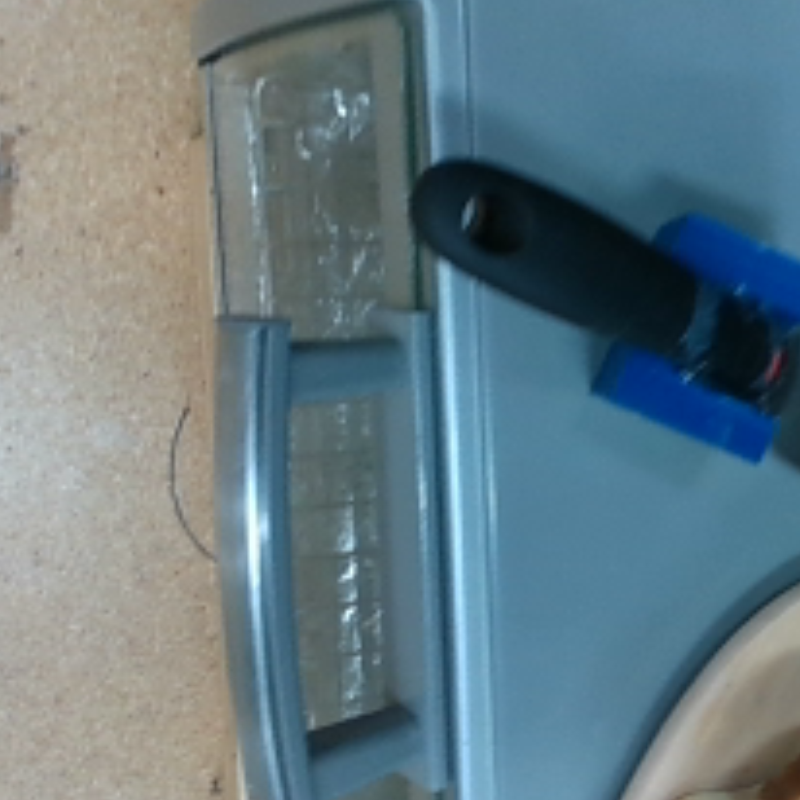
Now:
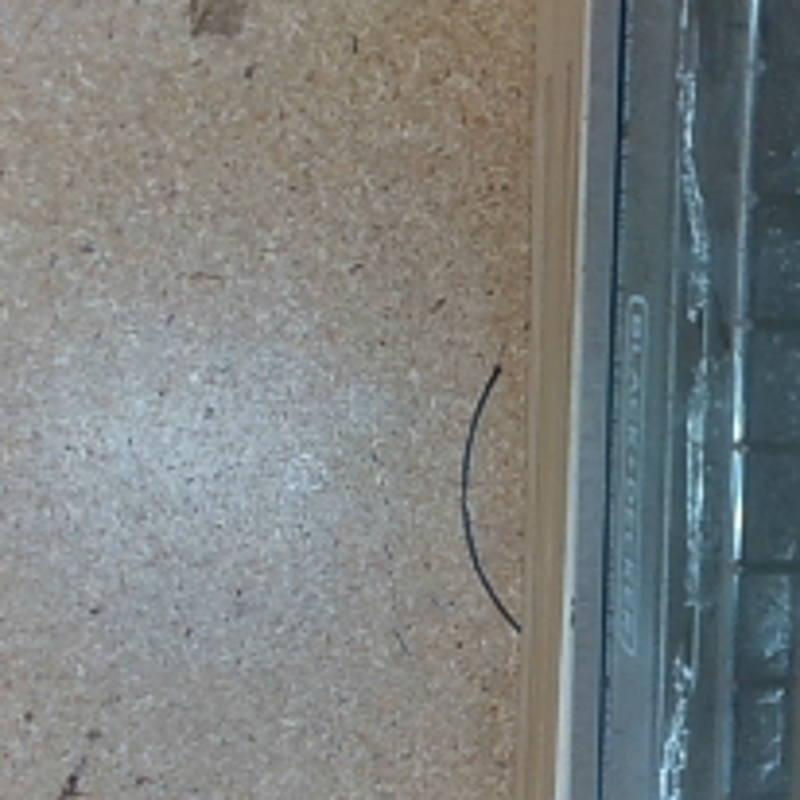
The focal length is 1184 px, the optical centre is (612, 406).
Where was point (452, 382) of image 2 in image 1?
[158, 419]
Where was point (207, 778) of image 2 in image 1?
[27, 662]
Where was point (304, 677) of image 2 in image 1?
[81, 598]
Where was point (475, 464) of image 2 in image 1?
[178, 465]
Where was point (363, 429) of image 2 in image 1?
[104, 450]
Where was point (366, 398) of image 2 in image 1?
[105, 432]
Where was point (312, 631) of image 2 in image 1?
[83, 571]
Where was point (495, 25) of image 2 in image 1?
[167, 213]
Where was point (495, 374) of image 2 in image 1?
[185, 412]
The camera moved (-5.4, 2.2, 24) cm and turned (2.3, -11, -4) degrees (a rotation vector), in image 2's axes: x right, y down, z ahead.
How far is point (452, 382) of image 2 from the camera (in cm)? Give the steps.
In image 1: (158, 419)
Lens distortion: small
With the camera's turn undone = (158, 419) rotated by (-2.3, 11, 4) degrees = (402, 442)
Parallax in y = 442 - 382 = 60 px
Pixels from centre = 442 - 406 = 36 px
Depth = (focal length * move down - pixels from centre * move ahead) / parallax = (1184 * 2.2 - 36 * 24) / 60 = (2604.8 - 864) / 60 = 1740.8 / 60 = 29.0 cm
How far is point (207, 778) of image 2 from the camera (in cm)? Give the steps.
In image 1: (27, 662)
Lens distortion: small
With the camera's turn undone = (27, 662) rotated by (-2.3, 11, 4) degrees = (268, 661)
Parallax in y = 661 - 778 = -117 px
Pixels from centre = 661 - 406 = 255 px
Depth = (focal length * move down - pixels from centre * move ahead) / parallax = (1184 * 2.2 - 255 * 24) / (-117) = (2604.8 - 6120) / (-117) = -3515.2 / (-117) = 30.0 cm
